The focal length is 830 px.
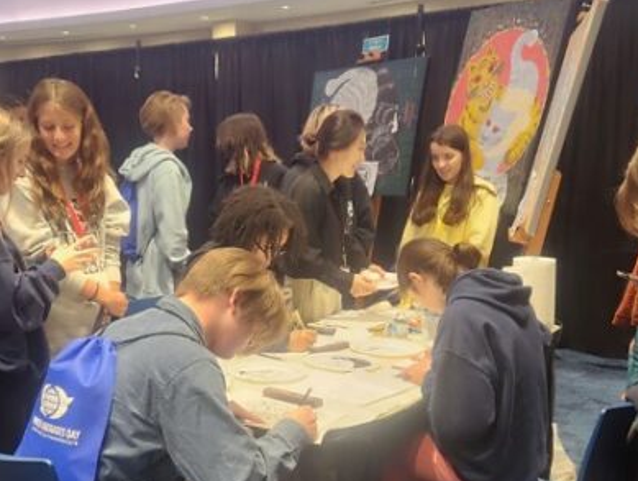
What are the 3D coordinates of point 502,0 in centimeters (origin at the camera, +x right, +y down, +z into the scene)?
(120, -157, 584)

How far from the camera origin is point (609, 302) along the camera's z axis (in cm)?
526

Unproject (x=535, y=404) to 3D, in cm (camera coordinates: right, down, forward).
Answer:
(52, 40, 205)

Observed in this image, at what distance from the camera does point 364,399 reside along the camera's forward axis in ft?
6.38

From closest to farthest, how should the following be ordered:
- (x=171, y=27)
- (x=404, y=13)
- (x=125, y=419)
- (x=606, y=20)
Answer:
(x=125, y=419), (x=606, y=20), (x=404, y=13), (x=171, y=27)

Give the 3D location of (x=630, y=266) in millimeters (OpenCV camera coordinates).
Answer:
(1879, 173, 5246)

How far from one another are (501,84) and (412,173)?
1434 millimetres

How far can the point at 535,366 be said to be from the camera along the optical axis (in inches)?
80.7

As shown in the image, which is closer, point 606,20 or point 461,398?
point 461,398

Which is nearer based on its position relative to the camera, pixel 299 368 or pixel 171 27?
pixel 299 368

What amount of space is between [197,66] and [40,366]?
19.5ft

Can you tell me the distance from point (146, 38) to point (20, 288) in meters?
6.76

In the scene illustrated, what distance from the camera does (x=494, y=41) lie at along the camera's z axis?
485 centimetres

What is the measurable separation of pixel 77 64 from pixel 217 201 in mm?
5647

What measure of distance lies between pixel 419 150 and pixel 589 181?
1.23m

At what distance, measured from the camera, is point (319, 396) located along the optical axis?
77.2 inches

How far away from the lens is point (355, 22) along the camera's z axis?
21.6 feet

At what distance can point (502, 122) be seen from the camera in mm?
4586

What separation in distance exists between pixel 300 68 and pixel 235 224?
4.79 m

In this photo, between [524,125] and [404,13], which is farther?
[404,13]

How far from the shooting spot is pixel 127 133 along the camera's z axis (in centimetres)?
841

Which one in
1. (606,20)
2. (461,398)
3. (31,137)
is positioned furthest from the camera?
(606,20)

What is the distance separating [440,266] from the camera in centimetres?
241
